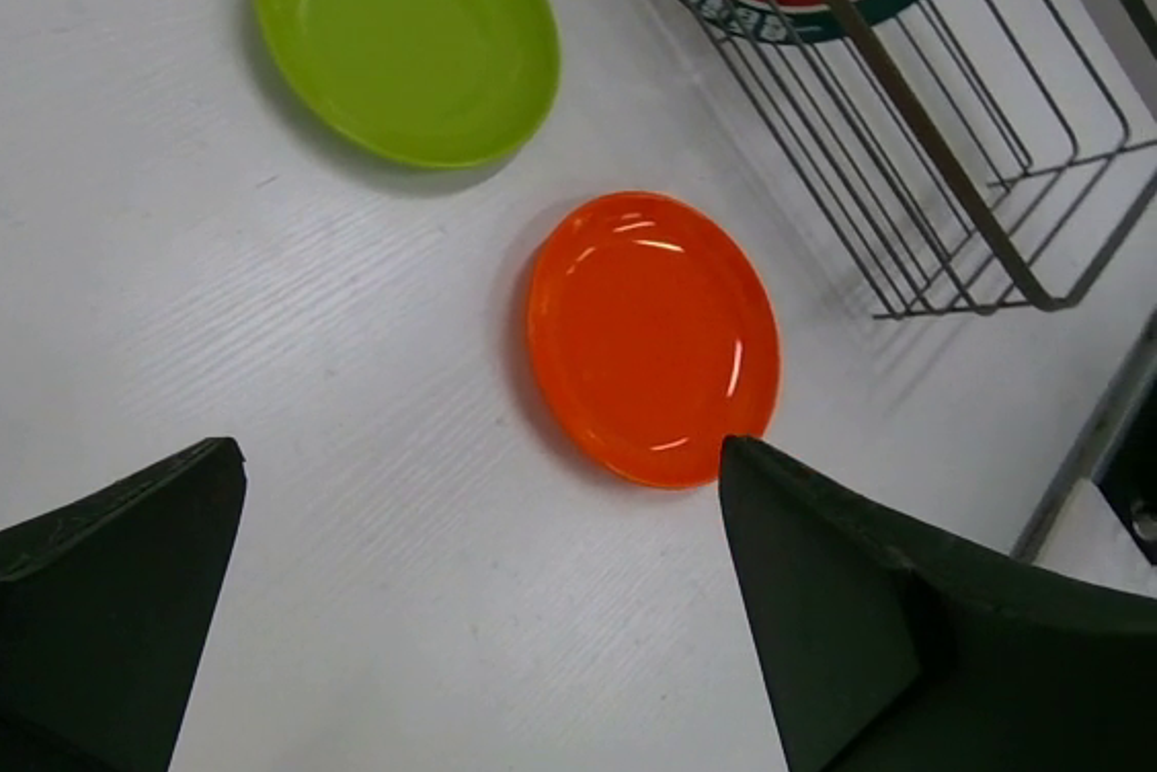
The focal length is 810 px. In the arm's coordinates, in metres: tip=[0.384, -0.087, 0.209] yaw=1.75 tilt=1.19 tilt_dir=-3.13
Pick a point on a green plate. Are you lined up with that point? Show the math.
Green plate: at (407, 21)
Spot straight below the gripper: (299, 526)
Gap right in the image ≈ 0.034 m
Gap up in the image ≈ 0.238 m
Image right, in the arm's axes = (cos(yaw), sin(yaw)) = (cos(1.75), sin(1.75)) = (-0.178, 0.984)
Image up, in the arm's axes = (-sin(yaw), cos(yaw)) = (-0.984, -0.178)
Move = gap right * image right + gap up * image up = 0.034 * (-0.178, 0.984) + 0.238 * (-0.984, -0.178) = (-0.240, -0.009) m
New position = tip + move = (0.384, -0.087) + (-0.240, -0.009) = (0.144, -0.096) m
Distance to move = sqrt((-0.240)^2 + (-0.009)^2) = 0.240 m
Lined up (within 0.02 m)? 0.240 >= 0.02, so no
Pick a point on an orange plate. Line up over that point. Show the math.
Orange plate: at (653, 335)
Spot straight below the gripper: (299, 526)
Gap right in the image ≈ 0.170 m
Gap up in the image ≈ 0.099 m
Image right, in the arm's axes = (cos(yaw), sin(yaw)) = (cos(1.75), sin(1.75)) = (-0.178, 0.984)
Image up, in the arm's axes = (-sin(yaw), cos(yaw)) = (-0.984, -0.178)
Move = gap right * image right + gap up * image up = 0.170 * (-0.178, 0.984) + 0.099 * (-0.984, -0.178) = (-0.128, 0.150) m
New position = tip + move = (0.384, -0.087) + (-0.128, 0.150) = (0.256, 0.063) m
Distance to move = sqrt((-0.128)^2 + 0.150^2) = 0.197 m
Already lined up (within 0.02 m)? 0.197 >= 0.02, so no
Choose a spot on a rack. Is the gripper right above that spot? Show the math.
Rack: at (922, 118)
Spot straight below the gripper: (299, 526)
Gap right in the image ≈ 0.259 m
Gap up in the image ≈ 0.188 m
Image right, in the arm's axes = (cos(yaw), sin(yaw)) = (cos(1.75), sin(1.75)) = (-0.178, 0.984)
Image up, in the arm's axes = (-sin(yaw), cos(yaw)) = (-0.984, -0.178)
Move = gap right * image right + gap up * image up = 0.259 * (-0.178, 0.984) + 0.188 * (-0.984, -0.178) = (-0.231, 0.221) m
New position = tip + move = (0.384, -0.087) + (-0.231, 0.221) = (0.153, 0.134) m
Distance to move = sqrt((-0.231)^2 + 0.221^2) = 0.320 m
Lined up (within 0.02 m)? 0.320 >= 0.02, so no
